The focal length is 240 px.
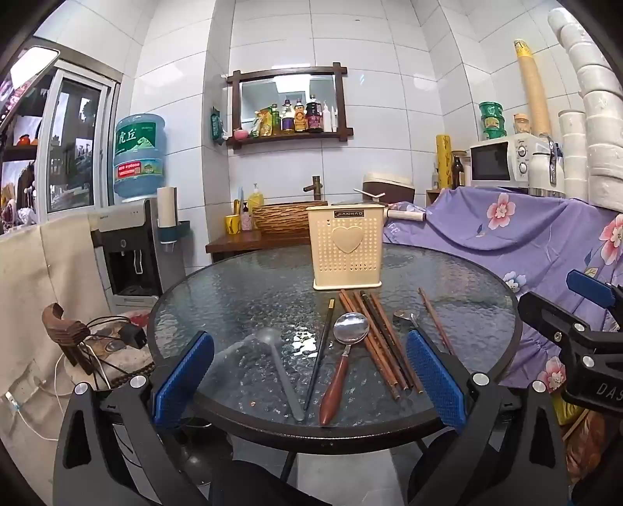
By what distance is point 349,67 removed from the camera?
1192mm

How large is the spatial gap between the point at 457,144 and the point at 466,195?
50.6 centimetres

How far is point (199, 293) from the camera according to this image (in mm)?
472

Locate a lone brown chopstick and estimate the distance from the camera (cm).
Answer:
(436, 322), 30.1 cm

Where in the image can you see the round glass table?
(241, 295)

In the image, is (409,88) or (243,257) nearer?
(243,257)

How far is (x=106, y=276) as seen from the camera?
2.677 feet

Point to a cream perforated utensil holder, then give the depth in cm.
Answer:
[346, 249], 43.3 cm

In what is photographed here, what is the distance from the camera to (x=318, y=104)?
1194 mm

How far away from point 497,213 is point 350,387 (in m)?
0.960

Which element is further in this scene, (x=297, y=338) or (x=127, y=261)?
(x=127, y=261)

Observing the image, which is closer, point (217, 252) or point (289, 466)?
point (289, 466)

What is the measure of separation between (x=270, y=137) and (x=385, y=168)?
28.85 inches

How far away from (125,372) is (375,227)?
0.583 meters

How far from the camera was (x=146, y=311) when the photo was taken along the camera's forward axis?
1.980ft

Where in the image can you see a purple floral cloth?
(518, 241)

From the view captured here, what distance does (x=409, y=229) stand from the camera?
993mm

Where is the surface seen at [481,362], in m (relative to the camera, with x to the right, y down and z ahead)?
(0.195, 0.116, 0.206)

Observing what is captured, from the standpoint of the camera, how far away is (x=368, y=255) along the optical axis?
43.7 cm

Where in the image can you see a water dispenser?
[129,249]

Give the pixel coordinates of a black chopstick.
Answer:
(319,357)

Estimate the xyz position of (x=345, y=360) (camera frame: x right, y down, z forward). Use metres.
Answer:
(0.037, 0.107, 0.243)

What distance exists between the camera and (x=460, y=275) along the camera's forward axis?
0.475 metres
